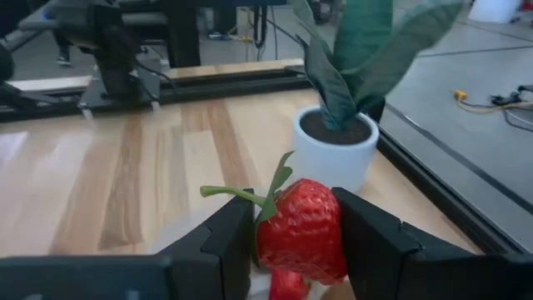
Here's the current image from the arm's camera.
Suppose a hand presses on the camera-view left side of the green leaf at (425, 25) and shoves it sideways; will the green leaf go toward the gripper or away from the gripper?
Away from the gripper
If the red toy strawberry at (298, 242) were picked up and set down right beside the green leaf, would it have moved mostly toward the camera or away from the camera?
Away from the camera
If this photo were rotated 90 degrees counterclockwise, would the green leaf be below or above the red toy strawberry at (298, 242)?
Above
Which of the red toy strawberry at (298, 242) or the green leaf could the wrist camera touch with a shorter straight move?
The red toy strawberry
